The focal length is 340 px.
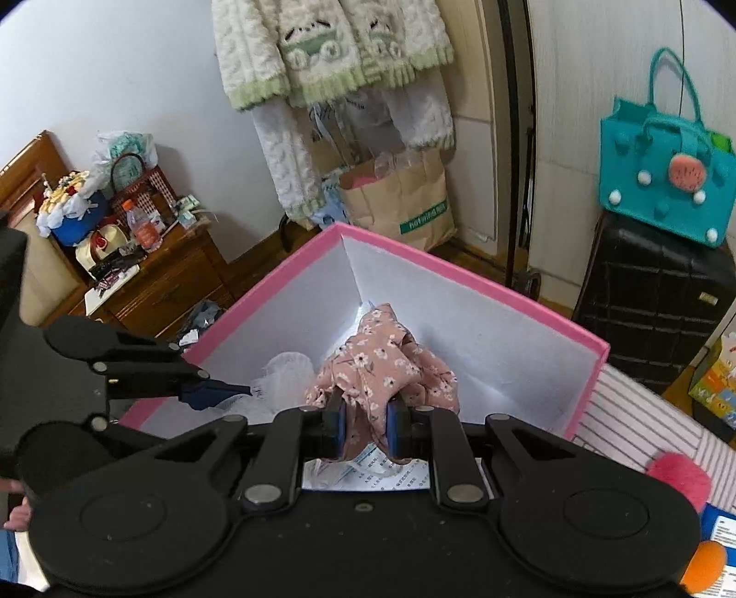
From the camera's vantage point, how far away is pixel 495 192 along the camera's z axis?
103.4cm

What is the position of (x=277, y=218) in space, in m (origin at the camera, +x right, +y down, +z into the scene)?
(-0.391, -0.459, 1.500)

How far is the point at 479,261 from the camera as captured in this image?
4.086 feet

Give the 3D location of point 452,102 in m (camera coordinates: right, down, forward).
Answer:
(0.280, -0.674, 0.890)

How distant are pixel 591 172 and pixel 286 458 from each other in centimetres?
90.3

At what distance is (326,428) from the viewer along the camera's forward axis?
96mm

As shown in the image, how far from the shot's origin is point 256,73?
21.34 inches

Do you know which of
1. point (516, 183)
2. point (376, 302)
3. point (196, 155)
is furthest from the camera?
point (196, 155)

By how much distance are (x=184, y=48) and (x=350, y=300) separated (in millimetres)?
1245

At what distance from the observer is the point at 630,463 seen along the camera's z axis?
187mm

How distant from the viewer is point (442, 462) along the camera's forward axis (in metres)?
0.068

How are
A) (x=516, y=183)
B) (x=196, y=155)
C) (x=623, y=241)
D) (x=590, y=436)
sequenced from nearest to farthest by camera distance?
(x=590, y=436)
(x=623, y=241)
(x=516, y=183)
(x=196, y=155)

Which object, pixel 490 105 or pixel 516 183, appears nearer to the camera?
pixel 516 183

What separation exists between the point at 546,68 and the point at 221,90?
110.5 centimetres

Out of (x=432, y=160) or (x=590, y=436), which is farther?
(x=432, y=160)

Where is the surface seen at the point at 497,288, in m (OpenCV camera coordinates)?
(0.076, -0.017, 0.183)

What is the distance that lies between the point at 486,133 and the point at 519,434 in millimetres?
1068

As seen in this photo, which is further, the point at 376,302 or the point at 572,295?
the point at 572,295

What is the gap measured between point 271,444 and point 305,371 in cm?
13.1

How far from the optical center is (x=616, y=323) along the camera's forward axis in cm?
63.5

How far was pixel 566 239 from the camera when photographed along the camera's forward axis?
2.766 feet

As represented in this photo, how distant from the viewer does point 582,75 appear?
48.8 centimetres

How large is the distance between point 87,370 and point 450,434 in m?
0.164
